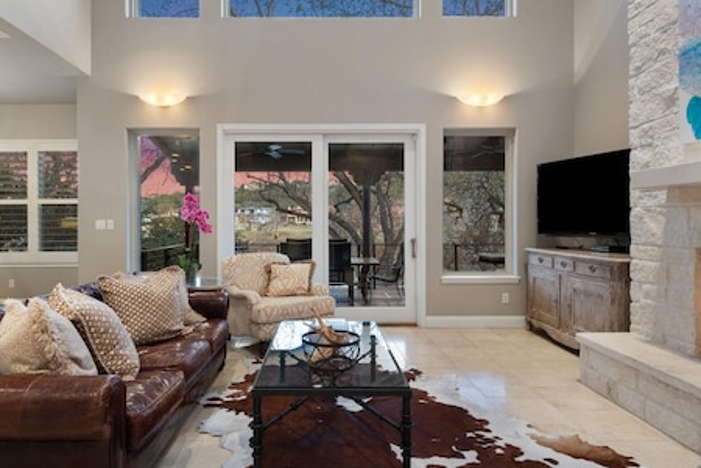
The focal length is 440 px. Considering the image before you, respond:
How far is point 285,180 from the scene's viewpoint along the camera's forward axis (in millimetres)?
5235

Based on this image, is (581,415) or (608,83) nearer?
(581,415)

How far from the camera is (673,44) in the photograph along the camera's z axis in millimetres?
3092

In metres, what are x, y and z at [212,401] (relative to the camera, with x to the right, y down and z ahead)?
(-0.97, 1.17, 3.01)

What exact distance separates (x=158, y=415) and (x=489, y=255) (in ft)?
14.4

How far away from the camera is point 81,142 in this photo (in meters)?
4.84

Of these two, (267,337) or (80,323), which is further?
(267,337)

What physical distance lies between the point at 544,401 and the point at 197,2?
5393mm

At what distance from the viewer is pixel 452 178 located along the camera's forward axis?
5.40 m

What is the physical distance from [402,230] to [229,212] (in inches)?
82.6

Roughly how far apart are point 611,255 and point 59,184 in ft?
22.2

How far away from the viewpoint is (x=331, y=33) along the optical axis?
511 cm

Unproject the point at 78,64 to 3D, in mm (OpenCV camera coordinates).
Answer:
(-2994, -1859, 4589)

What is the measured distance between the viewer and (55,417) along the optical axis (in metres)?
1.57

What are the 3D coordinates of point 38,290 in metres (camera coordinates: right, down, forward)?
(-4.40, 0.80, 5.86)

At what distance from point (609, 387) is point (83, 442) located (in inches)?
129

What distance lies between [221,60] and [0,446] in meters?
4.43

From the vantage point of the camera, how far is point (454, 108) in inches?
206

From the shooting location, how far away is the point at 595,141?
193 inches

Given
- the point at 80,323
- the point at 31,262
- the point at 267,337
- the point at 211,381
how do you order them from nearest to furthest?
the point at 80,323, the point at 211,381, the point at 267,337, the point at 31,262

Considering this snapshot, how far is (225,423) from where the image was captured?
8.77 ft

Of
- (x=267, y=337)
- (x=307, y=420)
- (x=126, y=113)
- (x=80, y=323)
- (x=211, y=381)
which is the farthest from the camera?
(x=126, y=113)
